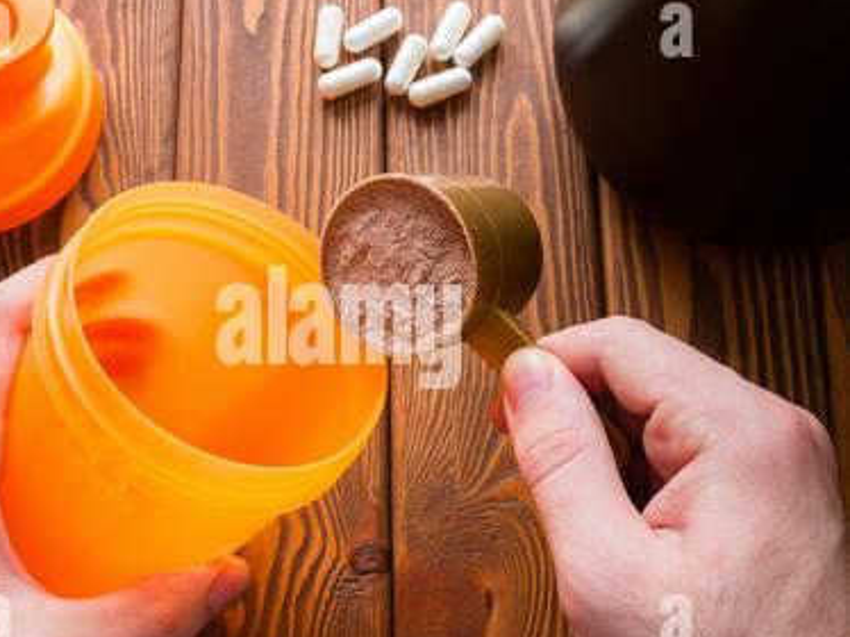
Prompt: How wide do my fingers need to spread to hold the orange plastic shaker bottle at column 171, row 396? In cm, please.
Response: approx. 9.8 cm

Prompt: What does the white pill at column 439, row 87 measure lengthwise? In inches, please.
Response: approx. 0.9 in

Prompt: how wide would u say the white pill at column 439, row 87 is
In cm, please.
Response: approx. 0.9 cm

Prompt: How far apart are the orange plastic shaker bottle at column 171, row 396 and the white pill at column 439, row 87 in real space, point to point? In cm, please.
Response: approx. 15.4 cm

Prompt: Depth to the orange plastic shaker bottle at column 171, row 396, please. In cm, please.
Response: approx. 51.4 cm

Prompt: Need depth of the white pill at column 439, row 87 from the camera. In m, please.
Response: approx. 0.586 m

